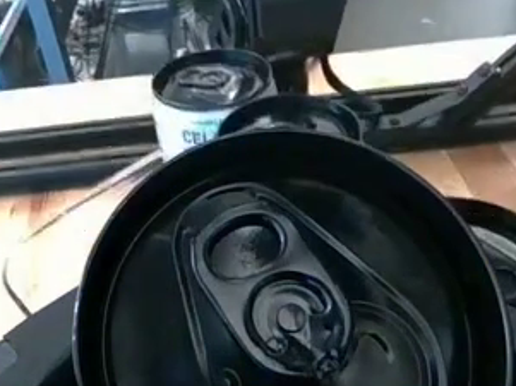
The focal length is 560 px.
camera to the can seen at (211, 81) distance pls
I need it in centimetres. Leave out the unit.
=> 26.4
how wide the can seen at (211, 81) is in centimetres? Leave out the unit.
=> 6.2
